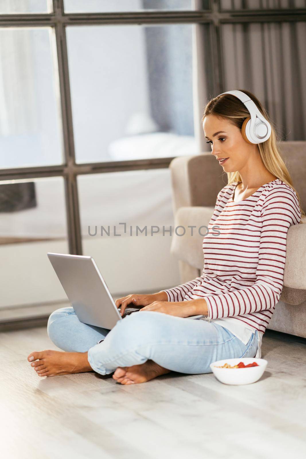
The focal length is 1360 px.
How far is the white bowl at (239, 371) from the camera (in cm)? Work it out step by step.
Edge pixels: (210, 368), (267, 364)
Actual size ≈ 16.0 cm
Size in pixels = √((267 − 210)² + (368 − 364)²) = 57 px
Depth = focal length × actual size / size in pixels = 1360 × 16.0 / 57 = 381.8 cm
